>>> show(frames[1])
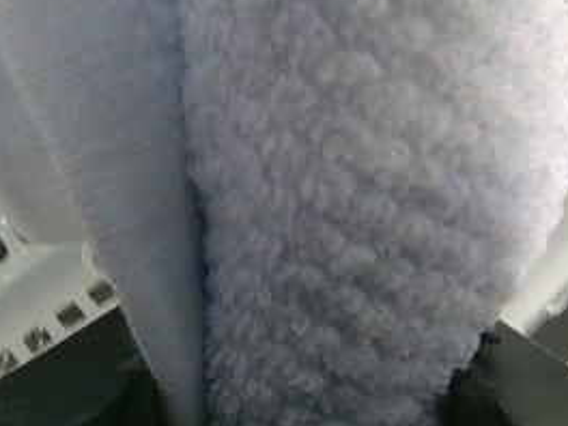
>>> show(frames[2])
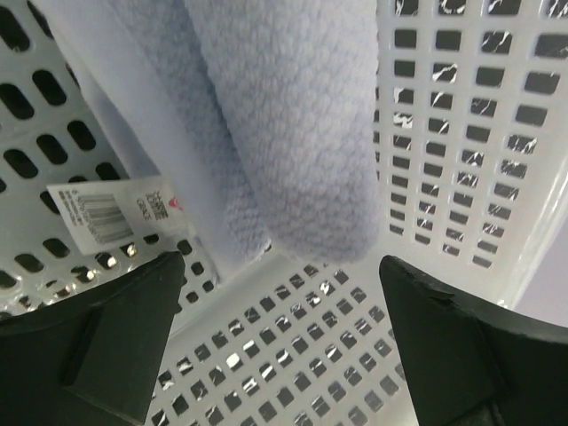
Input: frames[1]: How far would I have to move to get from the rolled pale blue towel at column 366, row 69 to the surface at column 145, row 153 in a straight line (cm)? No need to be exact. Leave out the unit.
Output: 3
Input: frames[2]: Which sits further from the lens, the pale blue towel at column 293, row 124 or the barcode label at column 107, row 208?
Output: barcode label
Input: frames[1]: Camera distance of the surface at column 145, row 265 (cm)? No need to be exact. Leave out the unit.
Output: 9
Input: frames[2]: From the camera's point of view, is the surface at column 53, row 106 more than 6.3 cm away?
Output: Yep.
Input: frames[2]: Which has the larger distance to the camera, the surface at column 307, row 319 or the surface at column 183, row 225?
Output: surface at column 307, row 319
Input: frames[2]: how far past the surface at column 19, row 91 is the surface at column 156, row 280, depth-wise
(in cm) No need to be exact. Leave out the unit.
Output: 2
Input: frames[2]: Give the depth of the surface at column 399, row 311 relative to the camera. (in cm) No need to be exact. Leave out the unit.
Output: 12
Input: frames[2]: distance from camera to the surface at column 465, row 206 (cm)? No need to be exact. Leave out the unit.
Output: 14
